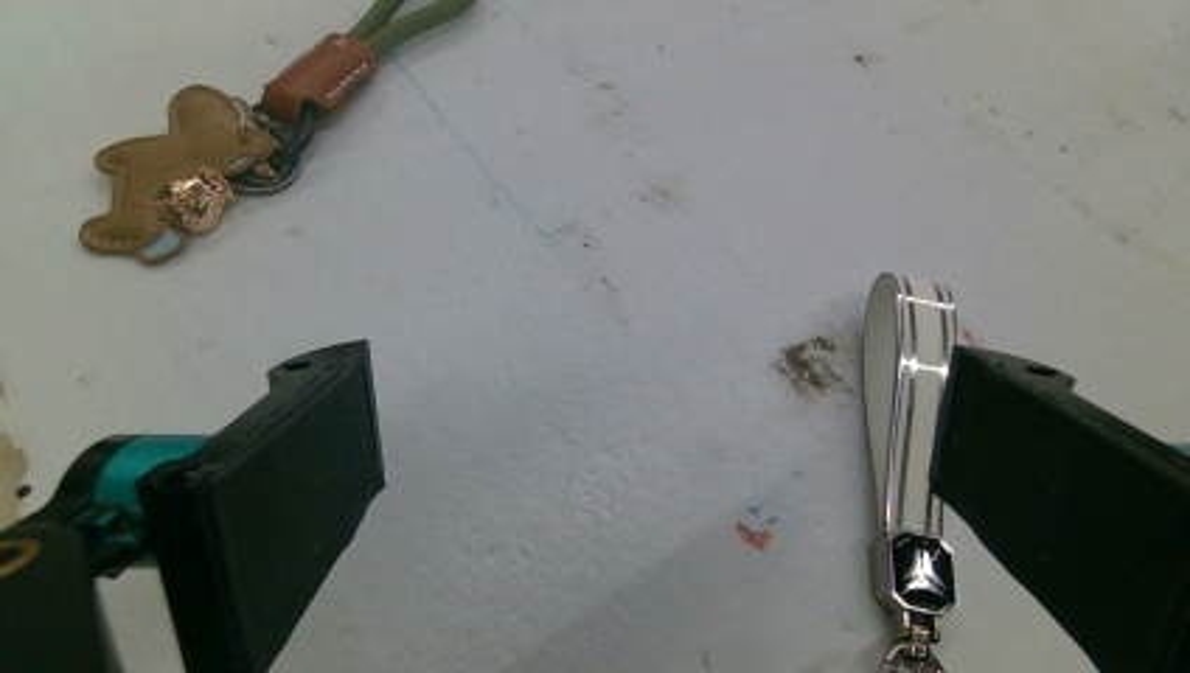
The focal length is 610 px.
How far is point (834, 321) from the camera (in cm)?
18.4
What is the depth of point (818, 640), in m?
0.138
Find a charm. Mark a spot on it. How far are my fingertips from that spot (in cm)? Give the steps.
Where the fingertips would meet: at (650, 371), depth ~ 11.2 cm
Charm: at (172, 169), depth ~ 16.9 cm
Ahead = object depth - fingertip depth = 16.9 - 11.2 = 5.7 cm
Right of the fingertips ~ -12.9 cm
Down from the fingertips ~ -5.3 cm
Straight-line distance = sqrt(ahead**2 + right**2 + down**2) = sqrt(5.7**2 + (-12.9)**2 + (-5.3)**2) = 15.1 cm
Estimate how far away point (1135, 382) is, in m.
0.187
